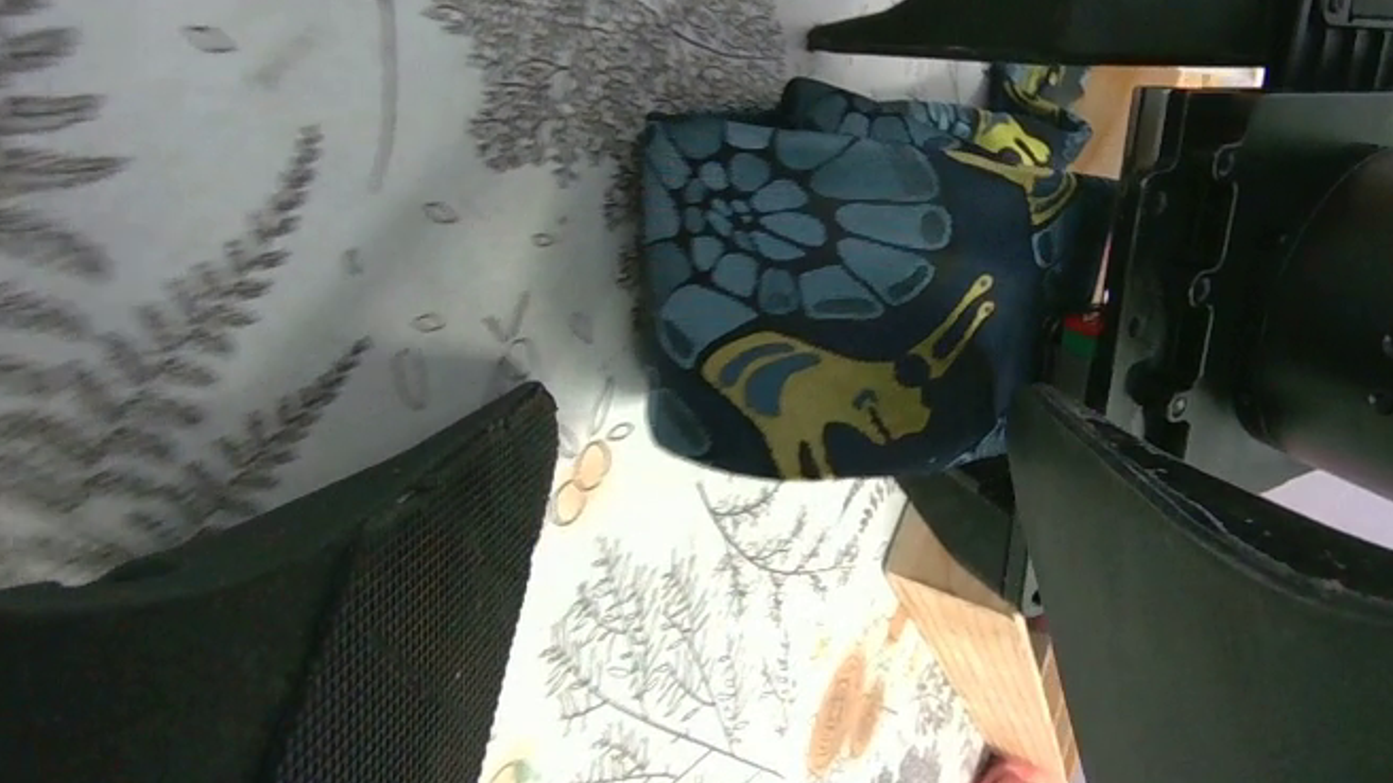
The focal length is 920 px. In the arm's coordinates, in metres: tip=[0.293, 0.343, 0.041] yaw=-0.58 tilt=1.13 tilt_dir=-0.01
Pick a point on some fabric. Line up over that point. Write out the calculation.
Fabric: pixel (861, 221)
Spot straight below the gripper: (657, 371)
Error right in the picture ≈ 0.013 m
Error up in the picture ≈ 0.029 m
Picture right, in the arm's axes = (cos(yaw), sin(yaw)) = (cos(-0.58), sin(-0.58)) = (0.836, -0.548)
Picture up, in the arm's axes = (-sin(yaw), cos(yaw)) = (0.548, 0.836)
Move = error right × picture right + error up × picture up = 0.013 × (0.836, -0.548) + 0.029 × (0.548, 0.836) = (0.027, 0.017) m
Goal = tip + move = (0.293, 0.343) + (0.027, 0.017) = (0.320, 0.360) m
Distance to move = √(0.027² + 0.017²) = 0.032 m
Lined up already (within 0.02 m)? 0.032 ≥ 0.02, so no
